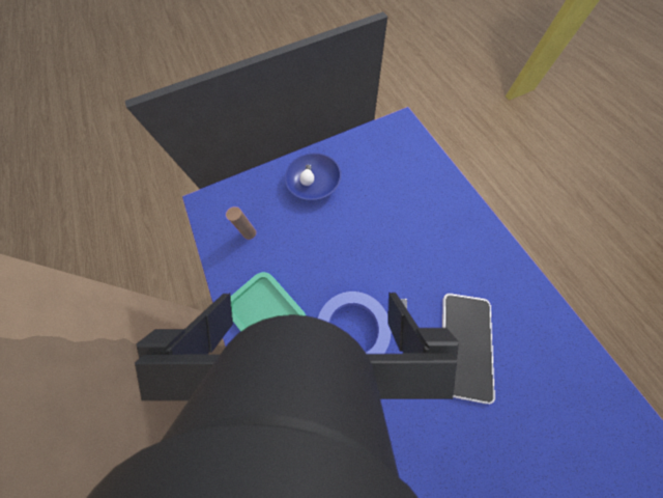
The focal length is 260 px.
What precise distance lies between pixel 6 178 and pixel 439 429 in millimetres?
2735

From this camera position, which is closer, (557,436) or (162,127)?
(557,436)

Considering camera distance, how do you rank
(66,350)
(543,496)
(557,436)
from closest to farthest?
(543,496) → (557,436) → (66,350)

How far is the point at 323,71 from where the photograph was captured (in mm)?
569

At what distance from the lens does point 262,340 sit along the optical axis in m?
0.078

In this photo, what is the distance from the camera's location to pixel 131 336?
26.39 inches

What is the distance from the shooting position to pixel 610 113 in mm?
1663

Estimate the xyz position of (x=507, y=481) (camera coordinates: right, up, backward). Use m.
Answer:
(0.224, -0.297, -0.331)

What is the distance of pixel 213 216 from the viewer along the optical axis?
494 mm

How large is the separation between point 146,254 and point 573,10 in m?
2.559

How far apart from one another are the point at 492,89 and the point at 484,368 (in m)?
2.099

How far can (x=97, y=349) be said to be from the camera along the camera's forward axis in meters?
0.565

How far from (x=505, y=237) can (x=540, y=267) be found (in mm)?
1164

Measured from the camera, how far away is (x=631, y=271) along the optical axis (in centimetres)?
129.5

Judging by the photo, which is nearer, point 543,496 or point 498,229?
point 543,496

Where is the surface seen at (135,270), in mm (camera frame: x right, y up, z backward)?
(-1076, -116, -1421)

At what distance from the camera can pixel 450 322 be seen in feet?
1.301
